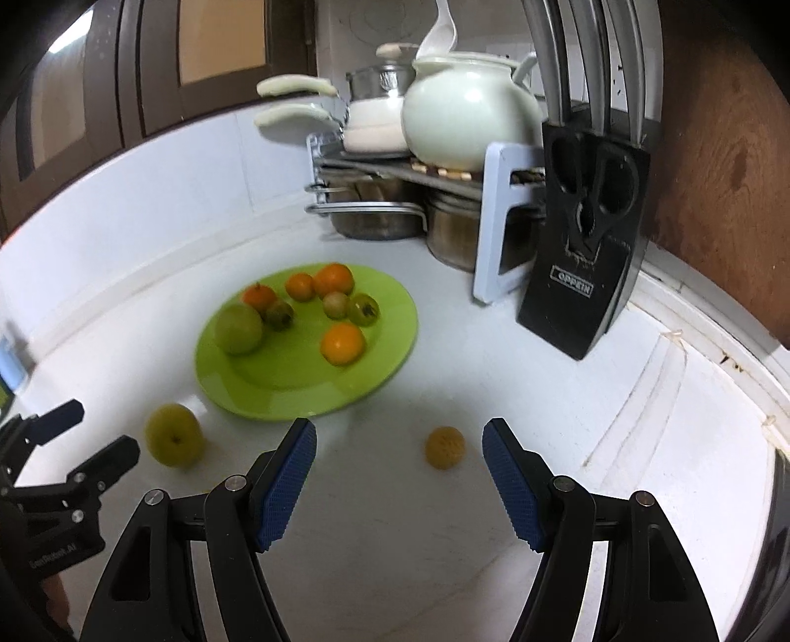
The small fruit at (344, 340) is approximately 3.6 cm in width.
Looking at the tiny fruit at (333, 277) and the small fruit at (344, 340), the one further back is the tiny fruit.
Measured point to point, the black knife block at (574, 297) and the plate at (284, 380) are 25.9 cm apart.
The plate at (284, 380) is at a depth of 24.1 cm.
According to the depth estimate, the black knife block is 23.3 cm from the camera.
